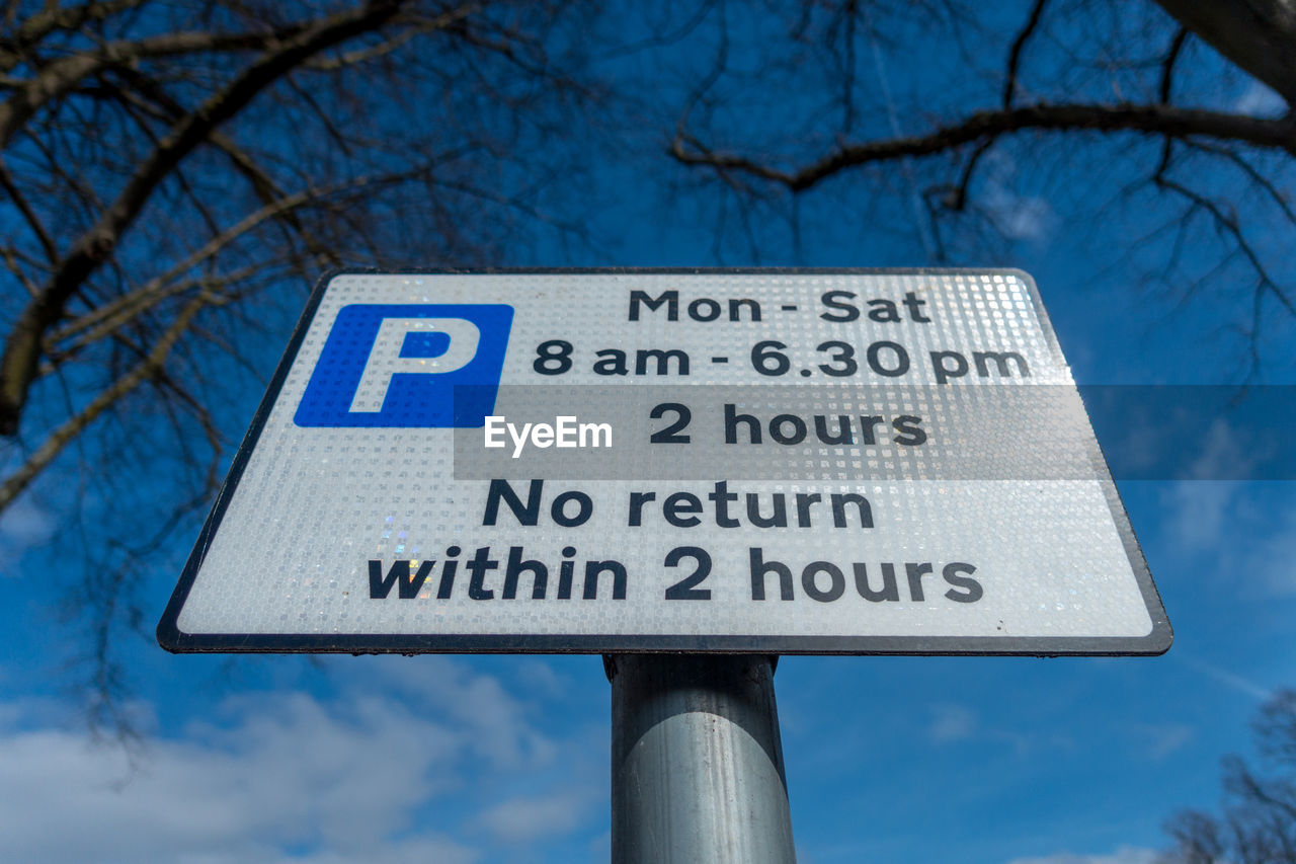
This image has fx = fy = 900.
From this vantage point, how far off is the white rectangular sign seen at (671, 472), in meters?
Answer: around 0.444 m
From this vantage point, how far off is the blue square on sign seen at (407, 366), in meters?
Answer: around 0.500 m
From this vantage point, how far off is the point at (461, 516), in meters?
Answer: around 0.430 m
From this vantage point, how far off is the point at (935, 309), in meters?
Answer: around 0.529 m
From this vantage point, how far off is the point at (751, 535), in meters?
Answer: around 0.420 m
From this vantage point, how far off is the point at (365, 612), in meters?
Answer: around 0.397 m
